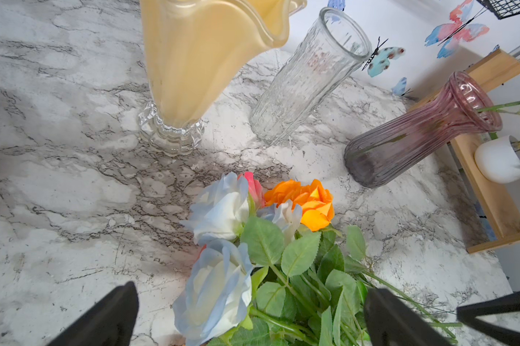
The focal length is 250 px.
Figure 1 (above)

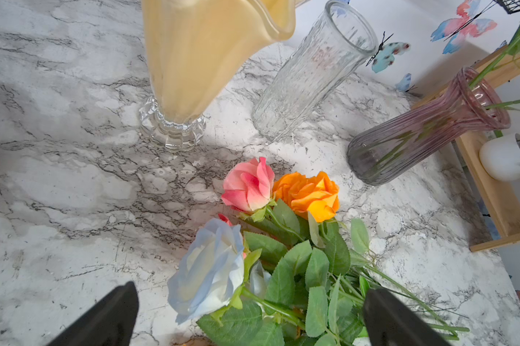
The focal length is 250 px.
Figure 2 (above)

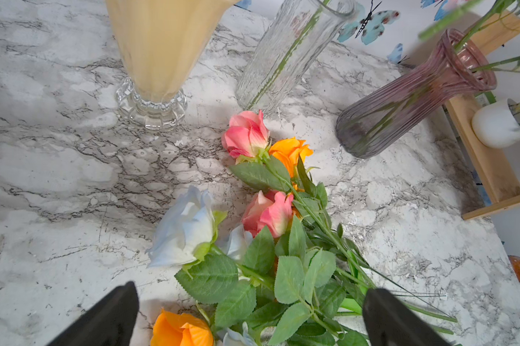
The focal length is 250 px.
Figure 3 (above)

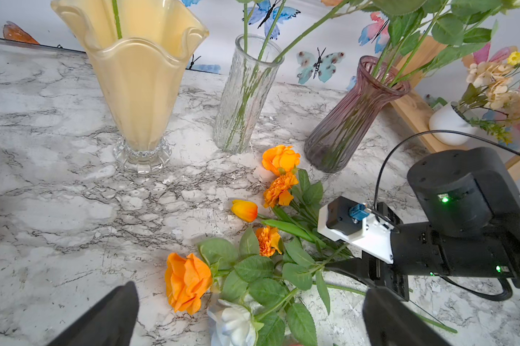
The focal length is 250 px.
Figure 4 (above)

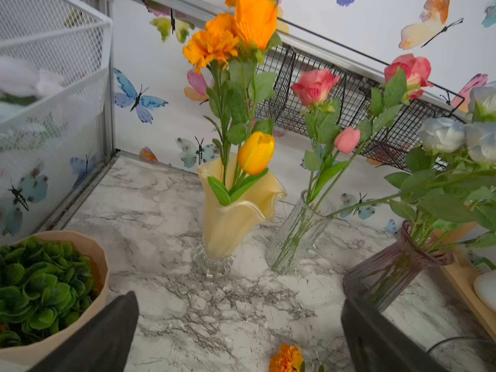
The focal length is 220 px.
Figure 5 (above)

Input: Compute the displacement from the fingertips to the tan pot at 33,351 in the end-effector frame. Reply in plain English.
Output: Along the gripper's own axes, the tan pot at 33,351 is offset from the fingertips by 220 mm to the left, 171 mm down and 72 mm forward.
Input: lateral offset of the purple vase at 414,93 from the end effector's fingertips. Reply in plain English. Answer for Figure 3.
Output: Compared with the fingertips, the purple vase at 414,93 sits off to the side by 239 mm to the right.
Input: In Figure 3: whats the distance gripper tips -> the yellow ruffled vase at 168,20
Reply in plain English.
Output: Measured from the fingertips, the yellow ruffled vase at 168,20 is 184 mm away.
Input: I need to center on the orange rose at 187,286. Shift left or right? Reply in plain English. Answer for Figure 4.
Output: The orange rose at 187,286 is positioned to the gripper's left.
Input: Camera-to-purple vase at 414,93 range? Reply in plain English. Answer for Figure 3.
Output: Relative to the camera, the purple vase at 414,93 sits at a depth of 354 mm.
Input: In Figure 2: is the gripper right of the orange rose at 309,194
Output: no
